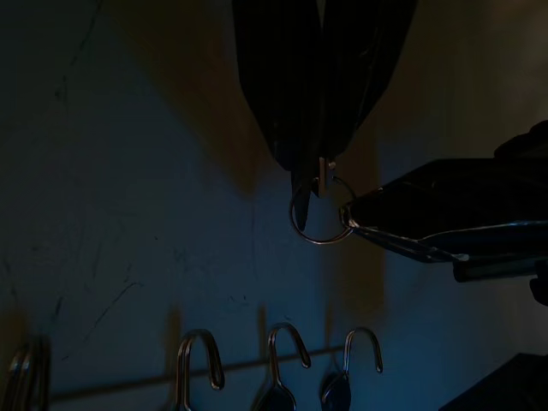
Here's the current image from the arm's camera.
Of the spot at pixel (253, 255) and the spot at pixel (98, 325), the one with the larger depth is the spot at pixel (253, 255).
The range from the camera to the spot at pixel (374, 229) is 4 inches.
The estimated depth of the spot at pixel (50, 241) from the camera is 3 inches.
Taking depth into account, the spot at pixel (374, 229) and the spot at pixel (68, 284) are 3 inches apart.
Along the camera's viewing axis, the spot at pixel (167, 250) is 4 inches out.
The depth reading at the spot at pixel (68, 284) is 3 inches.
